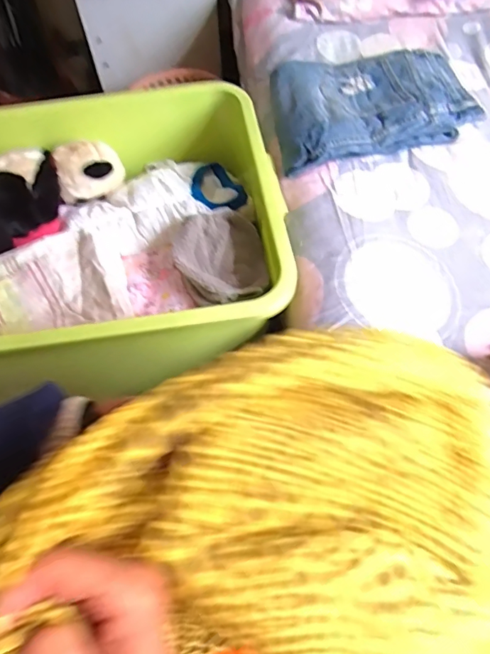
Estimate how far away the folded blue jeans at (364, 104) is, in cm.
82.0
